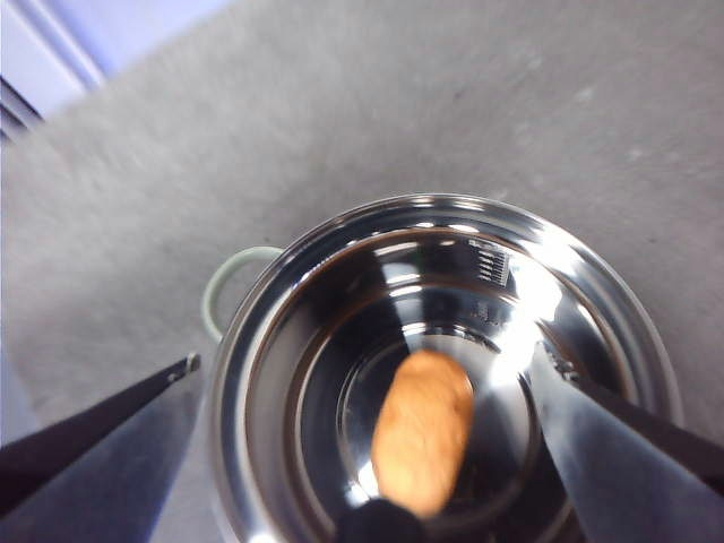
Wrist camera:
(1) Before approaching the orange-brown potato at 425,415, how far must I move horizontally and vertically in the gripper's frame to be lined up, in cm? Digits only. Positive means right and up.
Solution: (+3.1, -10.7)
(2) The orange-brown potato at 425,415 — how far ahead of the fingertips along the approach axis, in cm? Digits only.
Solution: 12.1
